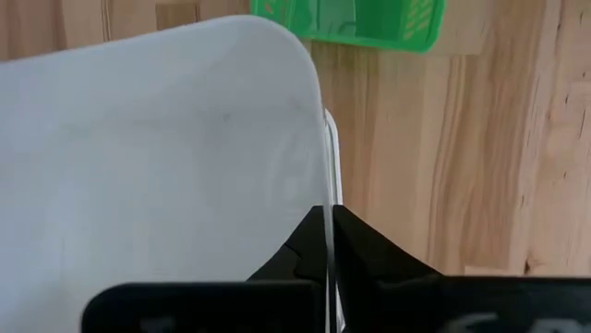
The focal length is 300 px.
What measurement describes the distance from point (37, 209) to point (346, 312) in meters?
0.189

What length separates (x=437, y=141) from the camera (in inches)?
9.32

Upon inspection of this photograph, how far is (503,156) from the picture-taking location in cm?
23.1

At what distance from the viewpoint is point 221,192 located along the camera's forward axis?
5.90 inches

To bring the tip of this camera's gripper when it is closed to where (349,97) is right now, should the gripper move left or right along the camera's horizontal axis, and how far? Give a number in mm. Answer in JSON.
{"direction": "right", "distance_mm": 29}

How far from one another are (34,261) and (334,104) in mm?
223

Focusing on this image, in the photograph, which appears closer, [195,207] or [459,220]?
[195,207]

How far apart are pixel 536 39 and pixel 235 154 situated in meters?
0.231

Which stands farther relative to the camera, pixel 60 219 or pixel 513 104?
pixel 513 104

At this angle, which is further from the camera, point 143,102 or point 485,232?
point 485,232

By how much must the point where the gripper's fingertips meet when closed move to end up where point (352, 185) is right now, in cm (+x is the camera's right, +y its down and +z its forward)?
(3.3, -0.3, 14.4)

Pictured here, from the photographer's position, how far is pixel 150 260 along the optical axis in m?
0.166

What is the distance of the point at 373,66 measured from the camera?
0.234 metres

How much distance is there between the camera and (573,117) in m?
0.219

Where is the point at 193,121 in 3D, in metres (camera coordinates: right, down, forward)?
(-0.052, -0.022, 0.144)

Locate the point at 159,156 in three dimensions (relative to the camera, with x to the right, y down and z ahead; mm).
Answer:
(-74, -5, 157)

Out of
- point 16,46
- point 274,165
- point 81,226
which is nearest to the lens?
point 274,165

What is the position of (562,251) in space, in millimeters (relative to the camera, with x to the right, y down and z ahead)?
(208, 67, 236)

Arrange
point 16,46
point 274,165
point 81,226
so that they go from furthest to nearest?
point 16,46 → point 81,226 → point 274,165

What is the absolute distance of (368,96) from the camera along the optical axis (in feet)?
0.783

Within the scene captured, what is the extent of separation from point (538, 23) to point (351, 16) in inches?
5.25

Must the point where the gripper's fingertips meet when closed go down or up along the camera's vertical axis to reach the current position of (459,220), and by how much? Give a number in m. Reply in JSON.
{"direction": "down", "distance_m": 0.025}

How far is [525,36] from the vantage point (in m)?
0.215

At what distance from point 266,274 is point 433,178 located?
21.5 centimetres

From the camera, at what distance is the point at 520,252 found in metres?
0.242

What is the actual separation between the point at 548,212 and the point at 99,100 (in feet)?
1.030

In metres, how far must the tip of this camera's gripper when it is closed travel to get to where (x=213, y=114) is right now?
0.073
